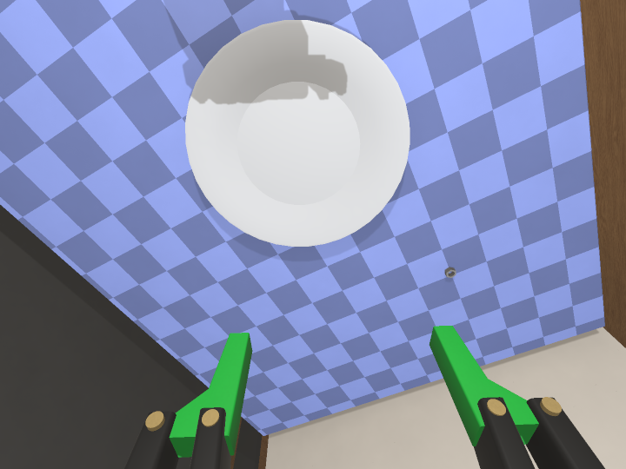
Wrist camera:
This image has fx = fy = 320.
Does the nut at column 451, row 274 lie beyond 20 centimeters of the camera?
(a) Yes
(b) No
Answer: (a)
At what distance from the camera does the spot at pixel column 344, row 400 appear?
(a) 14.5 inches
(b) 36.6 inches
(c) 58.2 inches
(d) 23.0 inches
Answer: (d)
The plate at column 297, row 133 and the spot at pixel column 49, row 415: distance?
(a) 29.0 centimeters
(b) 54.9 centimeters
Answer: (b)
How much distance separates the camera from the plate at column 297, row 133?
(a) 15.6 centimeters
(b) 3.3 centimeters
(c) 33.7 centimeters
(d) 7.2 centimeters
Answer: (c)
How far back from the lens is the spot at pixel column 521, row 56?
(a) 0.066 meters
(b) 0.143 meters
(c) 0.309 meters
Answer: (c)
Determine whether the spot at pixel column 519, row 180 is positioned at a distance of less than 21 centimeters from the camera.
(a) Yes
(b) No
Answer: (b)
